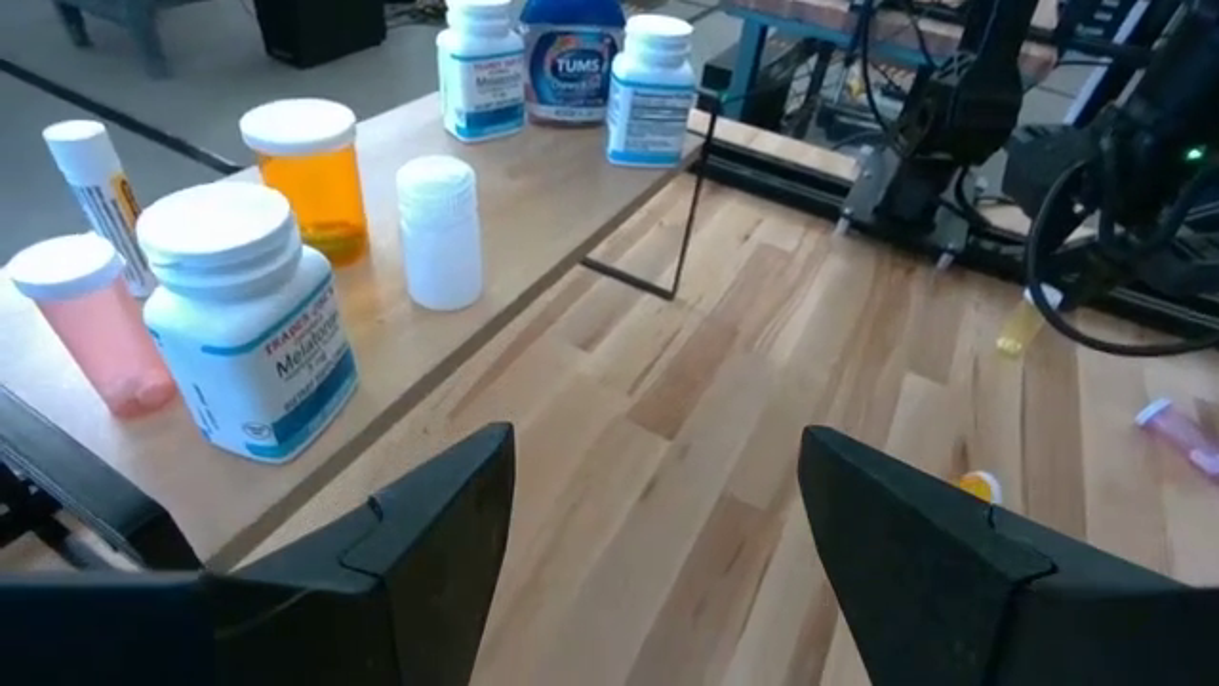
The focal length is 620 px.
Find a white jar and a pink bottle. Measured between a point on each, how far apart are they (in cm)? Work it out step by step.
White jar: at (242, 322), depth ≈ 17.5 cm
Pink bottle: at (65, 269), depth ≈ 18.4 cm
Gap in the image plane ≈ 6.2 cm
Depth gap = 18.4 - 17.5 = 0.9 cm
Total distance = sqrt(gap in the image plane^2 + depth gap^2) = sqrt(6.2^2 + 0.9^2) = 6.3 cm
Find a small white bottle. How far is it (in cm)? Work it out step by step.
Location: (480, 46)
Edges: (439, 72), (523, 69)
Span in the image = sqrt((523 - 439)^2 + (72 - 69)^2) = 84 px
True span ≈ 5.2 cm
Distance = focal length * true span / span in the image = 620 * 5.2 / 84 = 38.4 cm
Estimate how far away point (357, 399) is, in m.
0.24
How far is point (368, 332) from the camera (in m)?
0.26
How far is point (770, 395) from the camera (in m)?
0.47
